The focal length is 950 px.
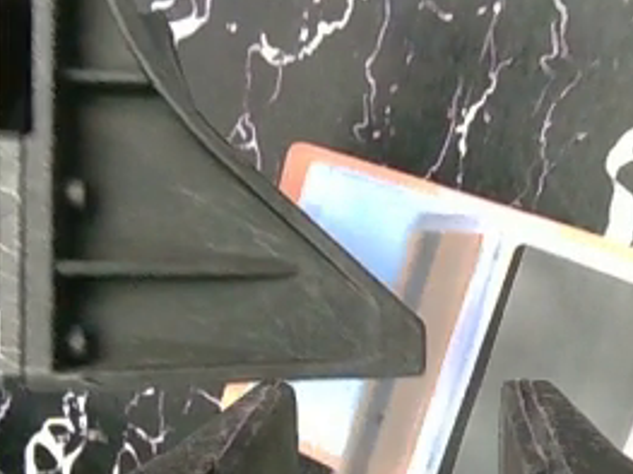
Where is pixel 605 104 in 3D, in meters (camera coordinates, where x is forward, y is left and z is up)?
(0.290, -0.090, 0.042)

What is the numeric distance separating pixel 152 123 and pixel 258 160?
0.508 ft

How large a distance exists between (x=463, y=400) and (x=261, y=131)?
0.126m

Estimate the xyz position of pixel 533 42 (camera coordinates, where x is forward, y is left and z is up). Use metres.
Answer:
(0.304, -0.070, 0.063)

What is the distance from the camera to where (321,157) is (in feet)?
1.097

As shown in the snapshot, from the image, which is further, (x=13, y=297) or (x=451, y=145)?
(x=451, y=145)

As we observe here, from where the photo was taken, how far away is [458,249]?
0.296 meters

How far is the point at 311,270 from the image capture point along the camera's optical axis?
0.677 feet

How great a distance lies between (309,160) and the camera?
0.336 m

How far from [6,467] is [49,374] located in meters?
0.255

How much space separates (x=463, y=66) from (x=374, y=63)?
1.34 inches

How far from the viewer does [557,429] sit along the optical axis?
0.370 ft

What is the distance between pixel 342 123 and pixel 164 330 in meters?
0.155

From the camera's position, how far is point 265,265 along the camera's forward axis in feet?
0.669

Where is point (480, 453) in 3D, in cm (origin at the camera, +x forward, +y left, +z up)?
(30.4, -5.4, -7.1)

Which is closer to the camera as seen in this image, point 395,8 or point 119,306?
point 119,306

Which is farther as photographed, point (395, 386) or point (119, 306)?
point (395, 386)

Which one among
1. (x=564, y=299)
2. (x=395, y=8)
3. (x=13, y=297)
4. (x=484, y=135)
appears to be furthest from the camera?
(x=395, y=8)

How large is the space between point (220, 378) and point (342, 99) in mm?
163

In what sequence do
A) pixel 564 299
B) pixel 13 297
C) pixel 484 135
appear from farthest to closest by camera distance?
pixel 484 135
pixel 564 299
pixel 13 297

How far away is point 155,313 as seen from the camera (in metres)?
0.204

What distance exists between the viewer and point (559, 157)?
0.297 metres

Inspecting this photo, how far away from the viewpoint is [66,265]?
0.633 ft
